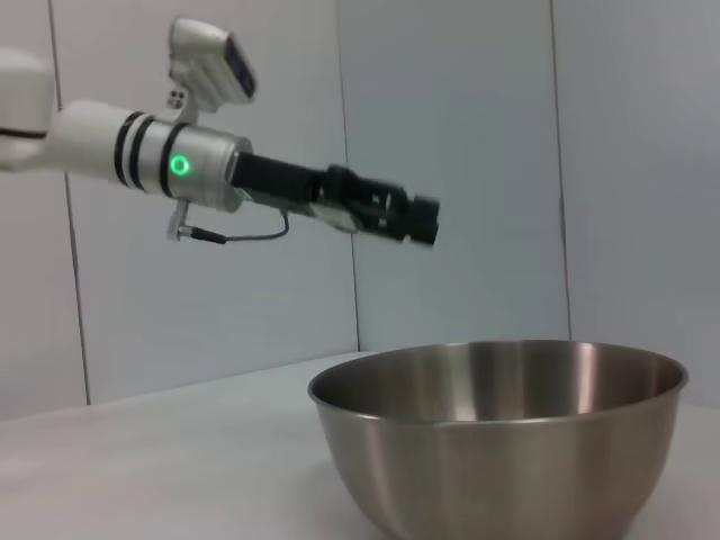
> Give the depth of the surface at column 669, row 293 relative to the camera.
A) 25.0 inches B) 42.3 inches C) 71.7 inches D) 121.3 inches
A
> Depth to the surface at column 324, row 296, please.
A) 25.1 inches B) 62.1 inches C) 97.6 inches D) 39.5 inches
D
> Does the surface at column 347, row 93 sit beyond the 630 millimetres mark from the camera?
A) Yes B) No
A
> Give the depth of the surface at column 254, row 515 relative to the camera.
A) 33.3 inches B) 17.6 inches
B
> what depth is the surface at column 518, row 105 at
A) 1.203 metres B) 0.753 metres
B
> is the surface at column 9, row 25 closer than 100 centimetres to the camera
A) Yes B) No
A
